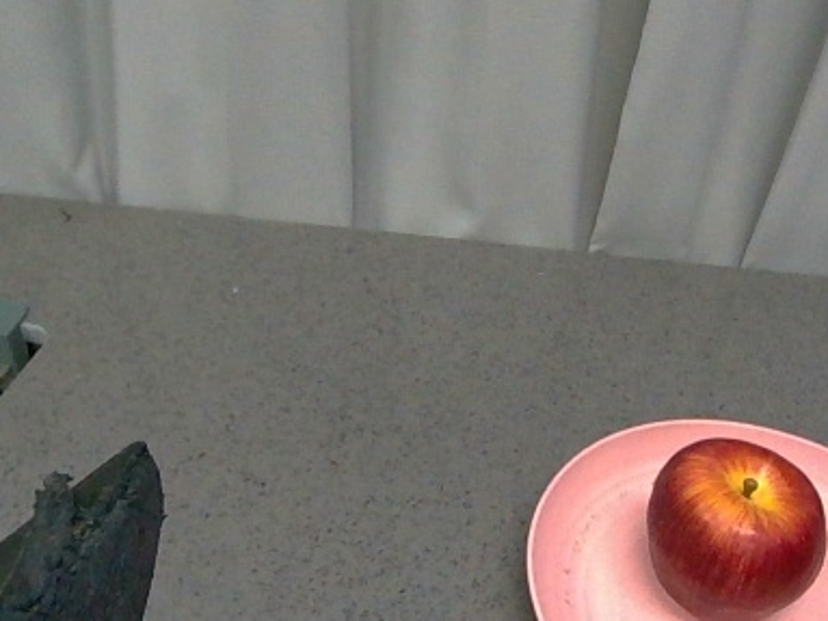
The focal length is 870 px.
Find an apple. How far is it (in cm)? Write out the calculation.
Position in the image: (738, 518)
Opposite edges: (692, 444), (775, 610)
Size in pixels = sqrt((775 - 692)^2 + (610 - 444)^2) = 186 px
Actual size: about 8.0 cm
Distance = focal length * actual size / size in pixels = 870 * 8.0 / 186 = 37.4 cm
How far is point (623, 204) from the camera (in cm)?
69.4
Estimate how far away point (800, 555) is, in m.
0.37
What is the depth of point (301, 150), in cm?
70.1
